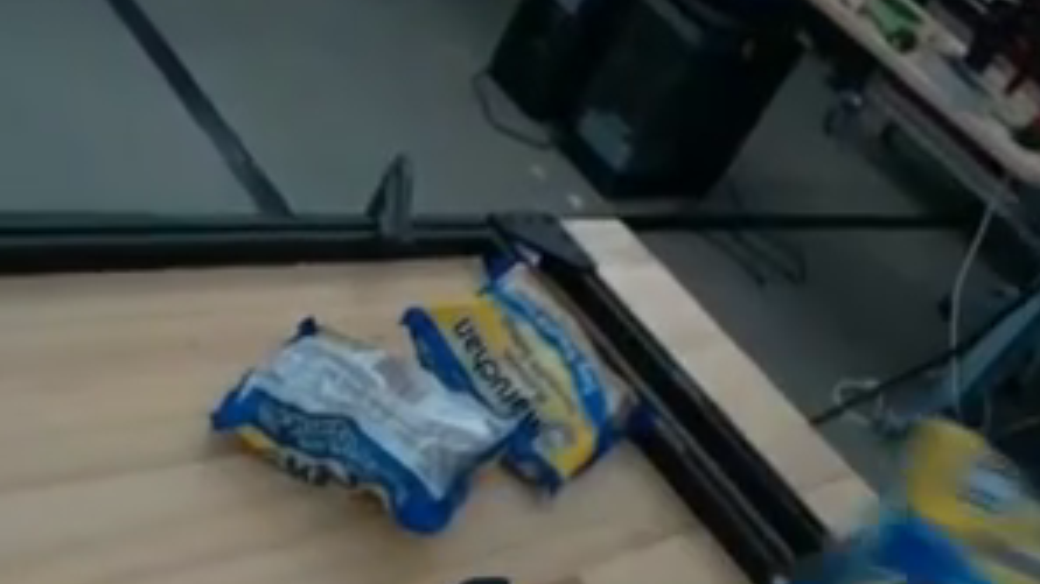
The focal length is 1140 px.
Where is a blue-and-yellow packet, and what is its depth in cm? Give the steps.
Location: (502, 344)
Opposite edges: (466, 301), (593, 459)
Span in the image = sqrt((593 - 466)^2 + (459 - 301)^2) = 203 px
Physical span: about 11.4 cm
Depth = focal length * physical span / span in the image = 1140 * 11.4 / 203 = 64.0 cm
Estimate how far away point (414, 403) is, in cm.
56.4
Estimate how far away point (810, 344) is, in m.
3.07
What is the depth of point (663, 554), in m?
0.65
